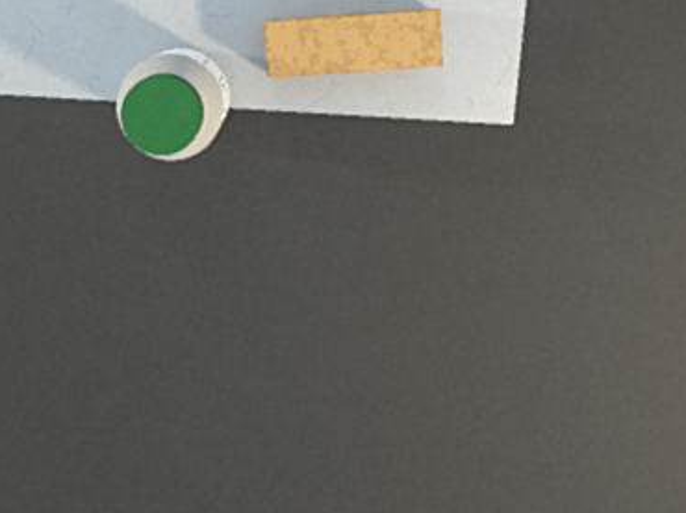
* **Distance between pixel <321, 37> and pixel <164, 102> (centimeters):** 8.8
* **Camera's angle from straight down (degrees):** 16
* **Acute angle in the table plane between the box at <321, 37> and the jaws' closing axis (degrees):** 4
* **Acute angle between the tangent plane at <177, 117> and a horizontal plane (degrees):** 0
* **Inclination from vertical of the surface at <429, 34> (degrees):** 90
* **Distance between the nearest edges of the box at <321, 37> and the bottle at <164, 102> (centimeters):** 1.9
